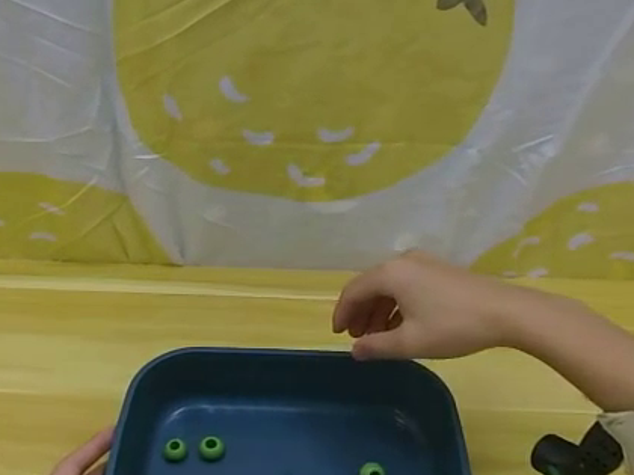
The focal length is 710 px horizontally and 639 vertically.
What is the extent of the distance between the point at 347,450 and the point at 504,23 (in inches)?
15.49

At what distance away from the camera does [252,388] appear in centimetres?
58.9

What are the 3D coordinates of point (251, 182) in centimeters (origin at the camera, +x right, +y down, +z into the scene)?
(-6.1, -5.7, 65.7)

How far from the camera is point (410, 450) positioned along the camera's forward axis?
575 millimetres

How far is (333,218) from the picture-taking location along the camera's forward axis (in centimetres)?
69.6

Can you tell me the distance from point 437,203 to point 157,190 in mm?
268

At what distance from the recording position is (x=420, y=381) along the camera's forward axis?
1.973 ft

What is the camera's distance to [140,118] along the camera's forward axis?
60.2 cm

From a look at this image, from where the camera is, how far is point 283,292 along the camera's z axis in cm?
72.2

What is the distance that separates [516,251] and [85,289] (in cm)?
43.1

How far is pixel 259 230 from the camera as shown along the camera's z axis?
706 mm

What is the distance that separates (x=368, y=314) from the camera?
544 mm

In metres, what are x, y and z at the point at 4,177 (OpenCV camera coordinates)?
(-0.293, -0.062, 0.646)

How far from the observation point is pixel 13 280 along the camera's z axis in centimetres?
70.6

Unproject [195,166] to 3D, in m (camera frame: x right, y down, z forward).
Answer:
(-0.111, -0.071, 0.638)
